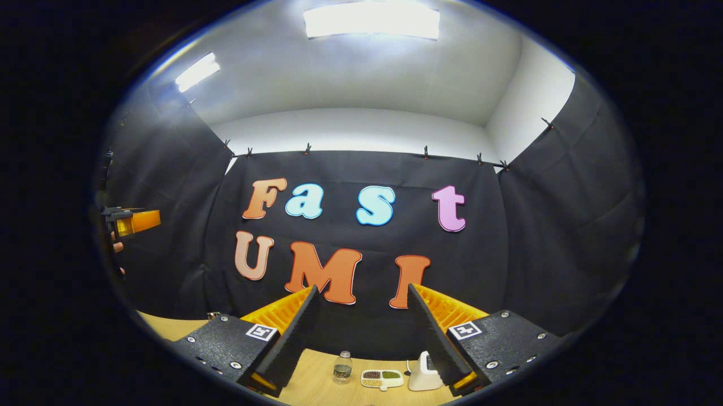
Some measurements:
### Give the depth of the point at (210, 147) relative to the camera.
104.9 centimetres

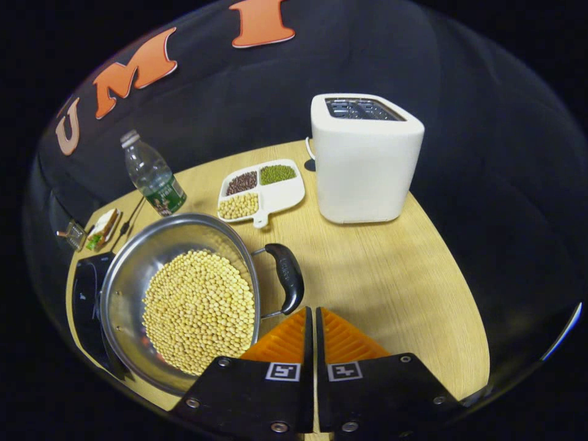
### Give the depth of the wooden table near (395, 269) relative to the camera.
19.6 centimetres

